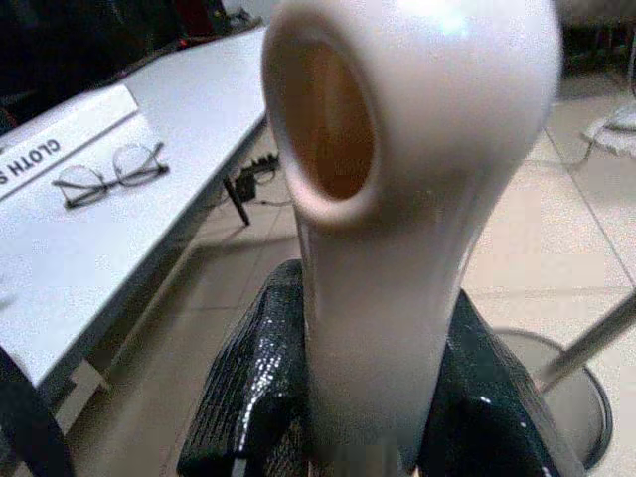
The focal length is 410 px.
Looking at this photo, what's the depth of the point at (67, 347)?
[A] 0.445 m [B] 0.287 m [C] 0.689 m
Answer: B
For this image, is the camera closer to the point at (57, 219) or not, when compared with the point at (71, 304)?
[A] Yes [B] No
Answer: B
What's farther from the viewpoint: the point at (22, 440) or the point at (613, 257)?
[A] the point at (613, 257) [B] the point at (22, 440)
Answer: A
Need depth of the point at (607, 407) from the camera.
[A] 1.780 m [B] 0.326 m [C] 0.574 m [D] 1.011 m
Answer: C
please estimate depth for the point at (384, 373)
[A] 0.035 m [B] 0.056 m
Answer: B
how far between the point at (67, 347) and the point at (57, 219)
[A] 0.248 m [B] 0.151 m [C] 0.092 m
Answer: A
